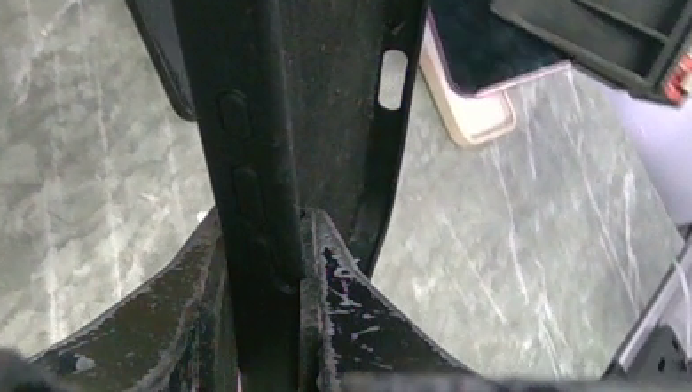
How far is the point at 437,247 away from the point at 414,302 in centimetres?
4.6

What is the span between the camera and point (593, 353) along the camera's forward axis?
1.824 ft

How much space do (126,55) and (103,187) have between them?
69 millimetres

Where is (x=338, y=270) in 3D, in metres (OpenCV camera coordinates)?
(-0.001, 0.010, 0.108)

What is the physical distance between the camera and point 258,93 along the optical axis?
0.08m

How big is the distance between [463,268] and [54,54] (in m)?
0.28

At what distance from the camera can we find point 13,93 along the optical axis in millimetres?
309

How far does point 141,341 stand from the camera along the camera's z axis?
8.3 centimetres

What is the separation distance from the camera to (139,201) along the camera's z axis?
336mm

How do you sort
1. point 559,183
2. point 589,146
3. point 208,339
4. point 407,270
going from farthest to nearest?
point 589,146 > point 559,183 > point 407,270 > point 208,339

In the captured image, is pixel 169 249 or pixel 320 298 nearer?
pixel 320 298

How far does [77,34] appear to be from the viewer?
0.34 m

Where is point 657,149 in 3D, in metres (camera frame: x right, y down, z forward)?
(0.305, -0.047, 0.766)

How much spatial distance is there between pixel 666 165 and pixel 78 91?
615 millimetres

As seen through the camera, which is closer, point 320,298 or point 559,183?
point 320,298

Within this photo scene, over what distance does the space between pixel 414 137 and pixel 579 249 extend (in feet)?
0.60

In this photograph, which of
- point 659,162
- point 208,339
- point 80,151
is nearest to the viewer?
point 208,339

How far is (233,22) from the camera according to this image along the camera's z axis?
0.07 meters

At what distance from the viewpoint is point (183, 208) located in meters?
0.35

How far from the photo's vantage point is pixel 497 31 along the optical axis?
361mm

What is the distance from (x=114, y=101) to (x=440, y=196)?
226 millimetres

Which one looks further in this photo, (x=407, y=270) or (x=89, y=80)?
(x=407, y=270)

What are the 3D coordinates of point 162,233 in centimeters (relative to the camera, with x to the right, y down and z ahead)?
(-8.2, 1.6, 34.0)
